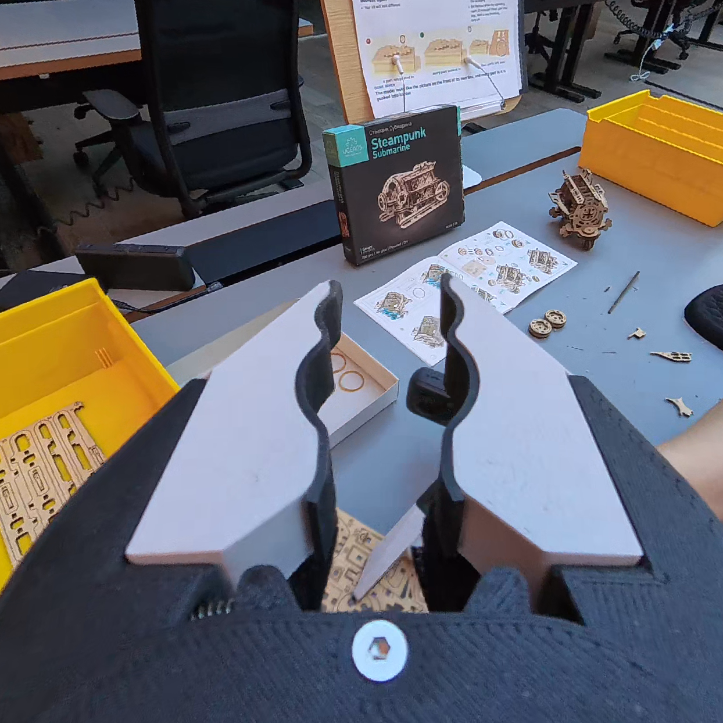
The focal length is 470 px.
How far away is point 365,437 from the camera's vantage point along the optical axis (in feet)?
1.54

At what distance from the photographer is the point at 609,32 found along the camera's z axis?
14.049 ft

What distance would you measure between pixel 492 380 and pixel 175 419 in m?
0.06

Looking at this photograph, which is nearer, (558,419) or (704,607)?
(704,607)

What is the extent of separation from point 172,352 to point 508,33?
26.21 inches

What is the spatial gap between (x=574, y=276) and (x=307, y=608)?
0.54m

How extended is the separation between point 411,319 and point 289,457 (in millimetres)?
506

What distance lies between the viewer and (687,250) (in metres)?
0.67

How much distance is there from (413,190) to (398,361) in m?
0.25

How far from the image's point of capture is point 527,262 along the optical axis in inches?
25.49

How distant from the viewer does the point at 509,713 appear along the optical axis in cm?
4.8

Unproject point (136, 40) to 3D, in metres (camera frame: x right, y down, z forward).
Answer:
(-0.705, -1.029, 1.465)

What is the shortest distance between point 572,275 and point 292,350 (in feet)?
2.05

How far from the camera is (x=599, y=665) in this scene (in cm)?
5.0

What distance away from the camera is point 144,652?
5.5 cm

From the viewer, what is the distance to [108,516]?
0.07m

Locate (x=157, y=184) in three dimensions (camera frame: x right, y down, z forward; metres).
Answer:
(-0.596, -0.535, 1.402)

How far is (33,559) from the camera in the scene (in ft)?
0.23

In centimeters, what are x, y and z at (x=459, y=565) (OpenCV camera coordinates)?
(6.2, 12.3, 29.4)
